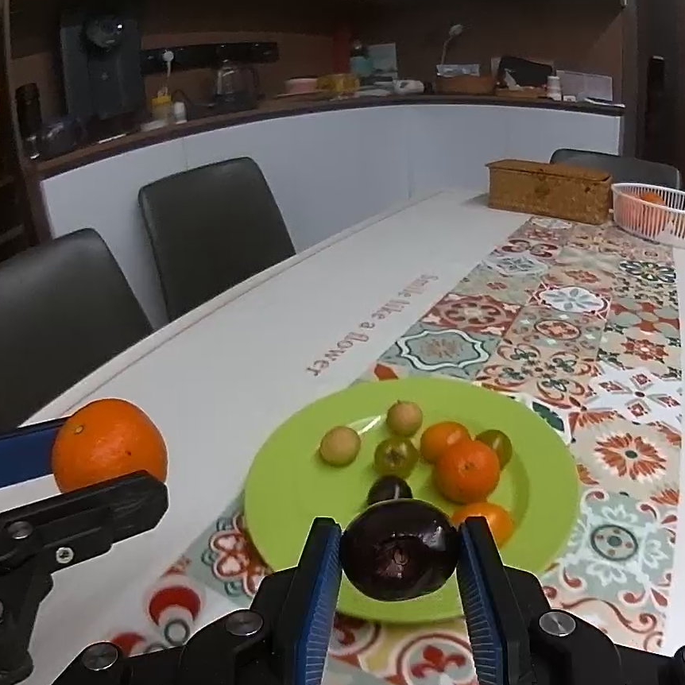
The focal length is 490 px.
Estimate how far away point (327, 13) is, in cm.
173.3
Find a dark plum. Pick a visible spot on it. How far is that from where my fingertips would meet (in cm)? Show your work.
Where the fingertips would meet: at (403, 533), depth ≈ 12.9 cm
Dark plum: at (398, 552), depth ≈ 11.3 cm
Forward = object depth - fingertip depth = 11.3 - 12.9 = -1.6 cm
Right of the fingertips ≈ -0.1 cm
Down from the fingertips ≈ 0.0 cm
Straight-line distance = √(forward² + right² + down²) = √((-1.6)² + (-0.1)² + 0.0²) = 1.6 cm
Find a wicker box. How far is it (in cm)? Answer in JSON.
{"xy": [548, 190], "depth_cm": 90.5}
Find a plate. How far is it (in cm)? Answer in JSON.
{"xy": [292, 488], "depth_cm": 32.1}
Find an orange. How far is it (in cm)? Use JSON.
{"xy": [111, 438], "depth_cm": 12.7}
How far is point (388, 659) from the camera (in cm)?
22.9
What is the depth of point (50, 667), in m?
0.21
